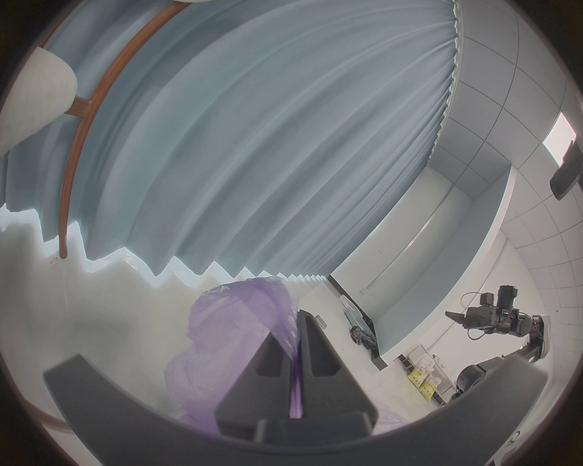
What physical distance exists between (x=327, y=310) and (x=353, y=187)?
3.737 ft

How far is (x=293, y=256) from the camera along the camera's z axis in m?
1.043

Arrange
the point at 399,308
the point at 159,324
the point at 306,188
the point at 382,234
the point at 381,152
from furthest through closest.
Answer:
the point at 382,234
the point at 399,308
the point at 381,152
the point at 306,188
the point at 159,324

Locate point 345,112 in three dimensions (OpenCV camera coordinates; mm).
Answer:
(183, -406, 428)

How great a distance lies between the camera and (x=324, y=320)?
3.888 ft

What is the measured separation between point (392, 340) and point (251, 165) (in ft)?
5.928

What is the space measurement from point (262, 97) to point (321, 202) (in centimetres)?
57.4

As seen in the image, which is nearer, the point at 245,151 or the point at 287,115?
the point at 245,151

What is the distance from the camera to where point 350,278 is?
2.294m

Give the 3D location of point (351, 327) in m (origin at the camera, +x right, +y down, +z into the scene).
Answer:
(0.636, 0.980, 1.433)

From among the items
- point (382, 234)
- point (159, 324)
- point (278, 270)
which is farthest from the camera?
point (382, 234)

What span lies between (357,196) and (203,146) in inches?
38.47

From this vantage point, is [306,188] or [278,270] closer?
[306,188]

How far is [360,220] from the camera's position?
1.450 metres

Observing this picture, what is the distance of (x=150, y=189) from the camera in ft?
0.997

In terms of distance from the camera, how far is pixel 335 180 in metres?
0.765

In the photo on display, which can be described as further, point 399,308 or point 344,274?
point 344,274

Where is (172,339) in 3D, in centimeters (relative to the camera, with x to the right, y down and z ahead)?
(-33.3, 29.8, 32.4)

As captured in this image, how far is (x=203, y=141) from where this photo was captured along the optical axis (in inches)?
11.63

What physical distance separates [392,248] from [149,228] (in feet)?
8.669

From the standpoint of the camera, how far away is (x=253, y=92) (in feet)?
0.890

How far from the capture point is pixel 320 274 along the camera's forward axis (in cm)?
195.3

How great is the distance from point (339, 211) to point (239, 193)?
0.723 meters
